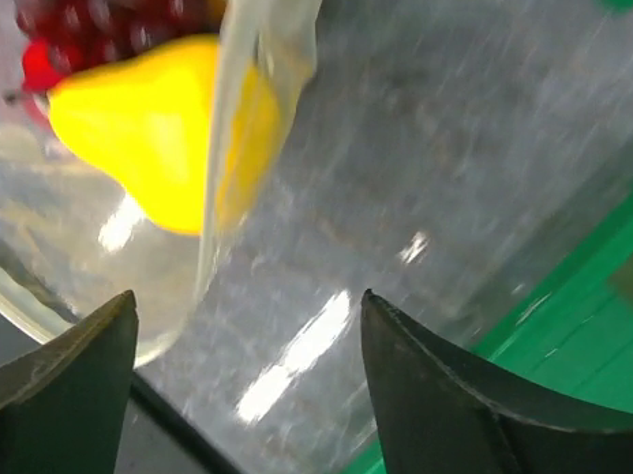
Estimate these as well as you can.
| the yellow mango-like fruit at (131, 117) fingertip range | 9cm |
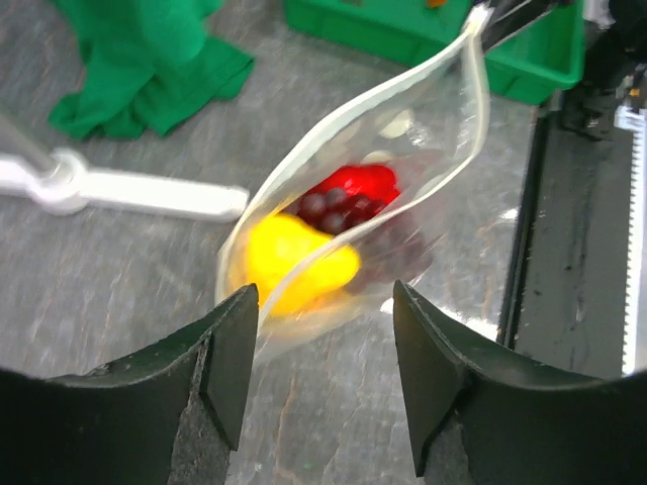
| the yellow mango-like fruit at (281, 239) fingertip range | 13cm |
